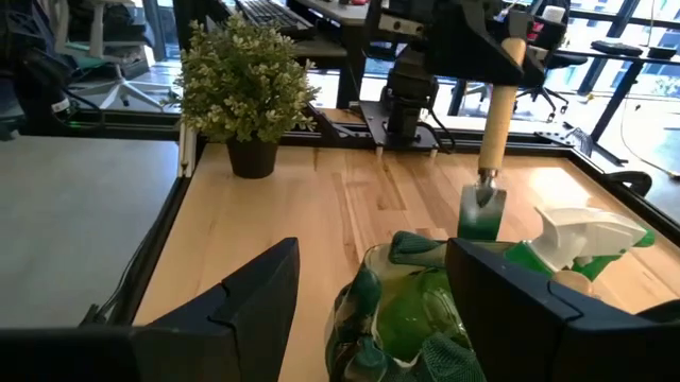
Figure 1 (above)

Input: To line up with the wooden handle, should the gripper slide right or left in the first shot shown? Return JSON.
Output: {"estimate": "right"}
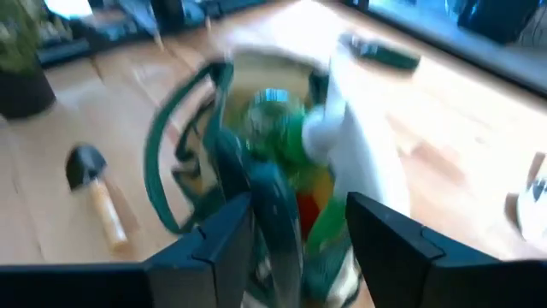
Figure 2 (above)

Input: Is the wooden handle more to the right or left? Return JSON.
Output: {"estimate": "left"}
